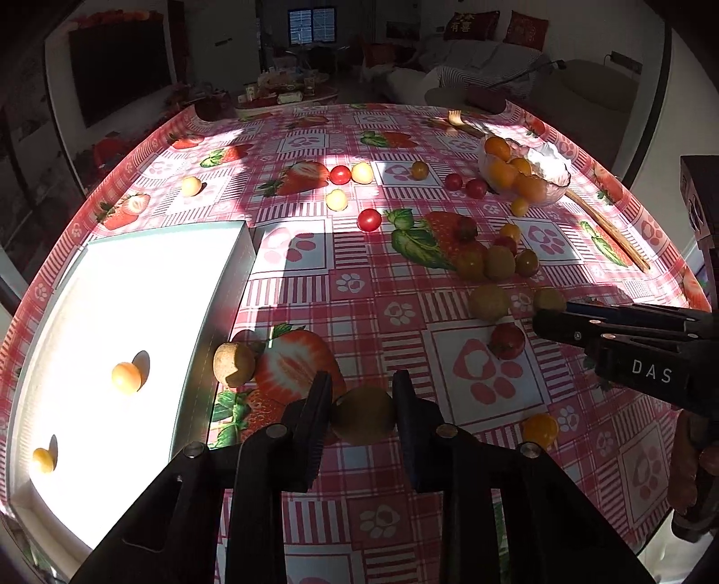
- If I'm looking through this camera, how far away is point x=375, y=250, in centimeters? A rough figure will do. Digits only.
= 21
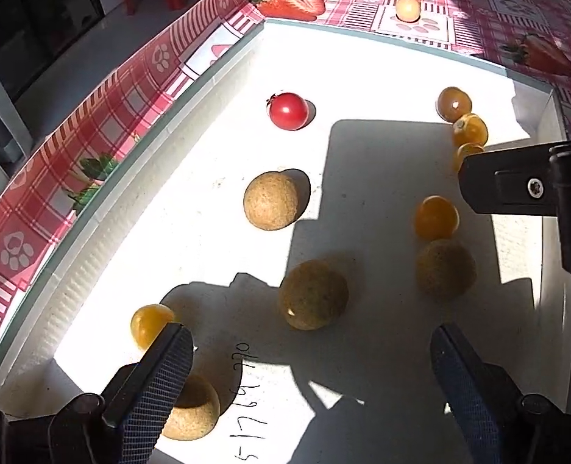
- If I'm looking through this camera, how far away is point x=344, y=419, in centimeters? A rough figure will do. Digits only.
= 13
